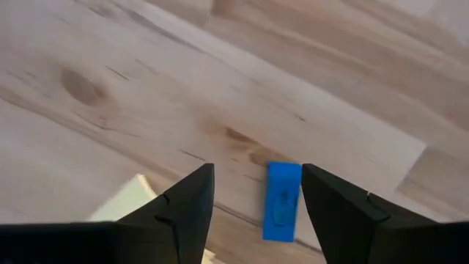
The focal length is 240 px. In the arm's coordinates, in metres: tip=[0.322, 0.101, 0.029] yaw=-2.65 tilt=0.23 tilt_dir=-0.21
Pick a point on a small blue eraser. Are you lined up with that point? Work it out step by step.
Small blue eraser: at (283, 173)
Spot straight below the gripper: (267, 151)
Gap right in the image: about 0.010 m
Gap up in the image: about -0.012 m
Image right, in the arm's axes = (cos(yaw), sin(yaw)) = (cos(-2.65), sin(-2.65)) = (-0.882, -0.472)
Image up, in the arm's axes = (-sin(yaw), cos(yaw)) = (0.472, -0.882)
Move = gap right * image right + gap up * image up = 0.010 * (-0.882, -0.472) + (-0.012) * (0.472, -0.882) = (-0.014, 0.006) m
Goal = tip + move = (0.322, 0.101) + (-0.014, 0.006) = (0.308, 0.107) m
Distance to move = sqrt((-0.014)^2 + 0.006^2) = 0.015 m
Lined up (within 0.02 m)? 0.015 < 0.02, so yes
